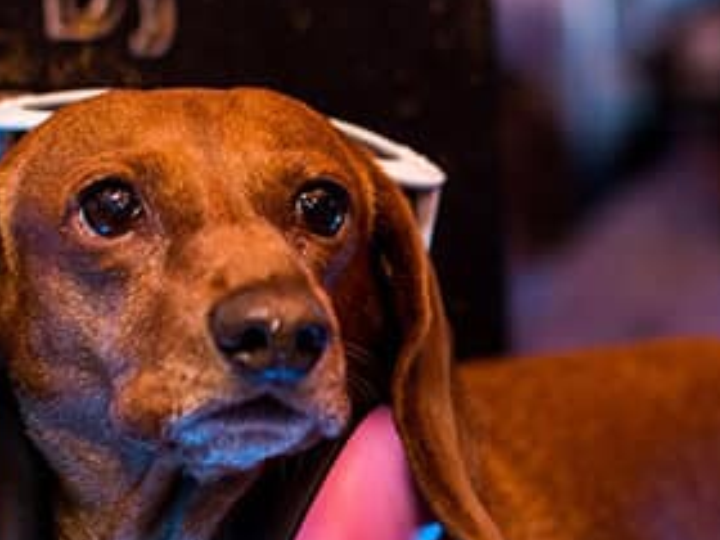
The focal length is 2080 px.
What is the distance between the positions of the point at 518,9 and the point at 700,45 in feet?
1.50

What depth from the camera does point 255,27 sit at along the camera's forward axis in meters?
1.28

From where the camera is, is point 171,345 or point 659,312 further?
point 659,312

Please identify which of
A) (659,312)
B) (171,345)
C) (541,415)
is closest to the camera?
(171,345)

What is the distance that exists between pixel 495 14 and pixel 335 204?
438 millimetres

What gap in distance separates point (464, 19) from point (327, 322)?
0.52 meters

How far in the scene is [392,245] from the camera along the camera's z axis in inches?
41.2

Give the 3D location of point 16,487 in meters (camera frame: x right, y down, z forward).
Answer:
(-0.16, 0.10, 1.00)

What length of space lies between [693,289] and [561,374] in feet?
4.48

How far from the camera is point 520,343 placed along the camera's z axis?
2.76 meters

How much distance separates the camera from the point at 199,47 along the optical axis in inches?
49.4

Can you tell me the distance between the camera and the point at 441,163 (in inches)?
52.4

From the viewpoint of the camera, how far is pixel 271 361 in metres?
0.88

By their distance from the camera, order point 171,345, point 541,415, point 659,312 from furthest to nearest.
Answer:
point 659,312 → point 541,415 → point 171,345

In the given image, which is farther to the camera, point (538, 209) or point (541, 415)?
point (538, 209)

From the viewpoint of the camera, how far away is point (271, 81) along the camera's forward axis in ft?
4.06

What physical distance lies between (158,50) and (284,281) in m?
0.39

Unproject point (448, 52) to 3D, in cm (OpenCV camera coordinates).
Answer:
(6, -14, 135)

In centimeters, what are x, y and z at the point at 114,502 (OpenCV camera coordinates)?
(-12, 11, 103)

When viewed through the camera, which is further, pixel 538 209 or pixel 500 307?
pixel 538 209

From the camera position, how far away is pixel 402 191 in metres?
1.12

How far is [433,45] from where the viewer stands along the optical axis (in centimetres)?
134

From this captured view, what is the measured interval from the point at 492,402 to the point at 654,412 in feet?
0.39
